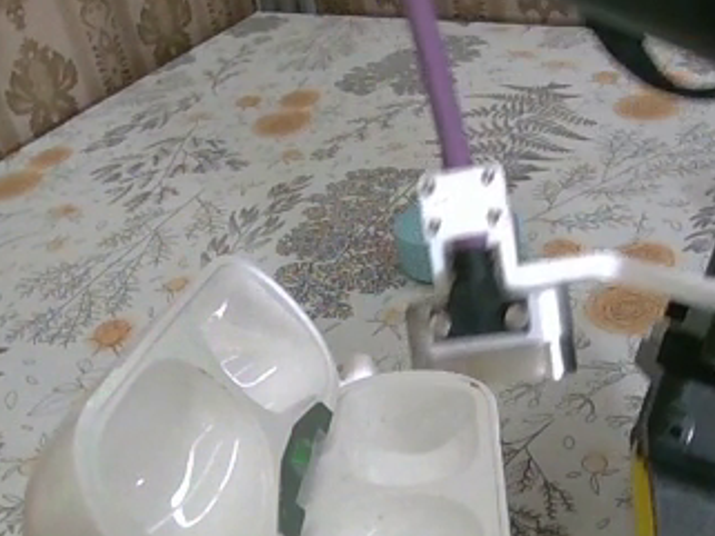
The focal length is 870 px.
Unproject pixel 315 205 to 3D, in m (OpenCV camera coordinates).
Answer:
(-0.024, -0.034, 0.500)

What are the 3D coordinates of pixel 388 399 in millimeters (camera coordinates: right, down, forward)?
(4, 16, 102)

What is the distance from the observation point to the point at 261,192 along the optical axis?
523 millimetres

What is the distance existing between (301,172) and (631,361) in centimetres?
25.8

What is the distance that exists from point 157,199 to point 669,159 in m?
0.300

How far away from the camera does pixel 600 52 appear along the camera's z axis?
63.5cm

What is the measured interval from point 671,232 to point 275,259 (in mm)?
200

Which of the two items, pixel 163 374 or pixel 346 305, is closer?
pixel 163 374

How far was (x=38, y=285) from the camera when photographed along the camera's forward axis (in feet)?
1.528

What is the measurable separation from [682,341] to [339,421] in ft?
0.436

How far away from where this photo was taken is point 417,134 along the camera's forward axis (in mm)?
560

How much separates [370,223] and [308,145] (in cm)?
11.7

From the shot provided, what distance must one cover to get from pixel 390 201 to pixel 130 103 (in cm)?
28.4

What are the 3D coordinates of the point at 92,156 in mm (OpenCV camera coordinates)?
(-179, -74, 603)

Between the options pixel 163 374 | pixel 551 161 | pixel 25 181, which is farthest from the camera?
pixel 25 181

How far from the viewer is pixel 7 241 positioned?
51.4 cm

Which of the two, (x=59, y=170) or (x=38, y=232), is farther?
(x=59, y=170)

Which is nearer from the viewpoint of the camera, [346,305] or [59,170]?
[346,305]

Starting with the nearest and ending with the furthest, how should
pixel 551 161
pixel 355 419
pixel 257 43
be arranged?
pixel 355 419, pixel 551 161, pixel 257 43

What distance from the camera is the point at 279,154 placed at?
56.5cm

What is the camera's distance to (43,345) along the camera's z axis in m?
0.418

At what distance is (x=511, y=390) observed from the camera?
1.127 feet

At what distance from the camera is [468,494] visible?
80 millimetres
